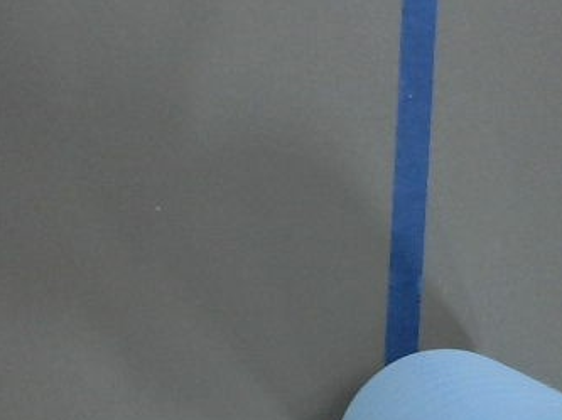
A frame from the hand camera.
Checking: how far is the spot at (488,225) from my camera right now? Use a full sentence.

The camera sees the spot at (488,225) at a depth of 221 mm.

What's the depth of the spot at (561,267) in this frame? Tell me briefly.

The spot at (561,267) is at a depth of 228 mm.

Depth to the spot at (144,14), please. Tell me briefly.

The spot at (144,14) sits 192 mm from the camera.

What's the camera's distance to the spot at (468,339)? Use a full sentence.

Measured from the camera, the spot at (468,339) is 226 mm away.

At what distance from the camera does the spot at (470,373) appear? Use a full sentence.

As far as I can tell, the spot at (470,373) is 209 mm from the camera.

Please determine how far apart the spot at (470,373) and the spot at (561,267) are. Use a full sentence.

The distance of the spot at (470,373) from the spot at (561,267) is about 45 mm.

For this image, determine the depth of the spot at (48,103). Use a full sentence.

The z-distance from the camera to the spot at (48,103) is 191 mm.

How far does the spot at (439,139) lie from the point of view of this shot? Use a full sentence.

Along the camera's viewing axis, the spot at (439,139) is 213 mm out.

